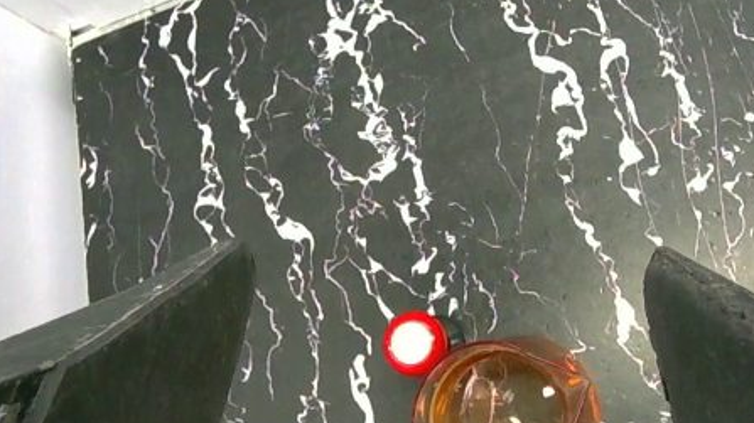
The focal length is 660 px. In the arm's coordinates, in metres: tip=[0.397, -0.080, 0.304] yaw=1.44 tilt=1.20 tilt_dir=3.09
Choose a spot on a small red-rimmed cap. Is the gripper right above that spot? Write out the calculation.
Small red-rimmed cap: at (415, 339)
Spot straight below the gripper: (549, 345)
Offset right in the image ≈ -0.068 m
Offset up in the image ≈ 0.000 m
Image right, in the arm's axes = (cos(yaw), sin(yaw)) = (cos(1.44), sin(1.44)) = (0.130, 0.991)
Image up, in the arm's axes = (-sin(yaw), cos(yaw)) = (-0.991, 0.130)
Move = offset right × image right + offset up × image up = -0.068 × (0.130, 0.991) + 0.000 × (-0.991, 0.130) = (-0.009, -0.067) m
Goal = tip + move = (0.397, -0.080) + (-0.009, -0.067) = (0.388, -0.147) m
Length of the move = √((-0.009)² + (-0.067)²) = 0.068 m
Lined up (within 0.02 m)? 0.068 ≥ 0.02, so no
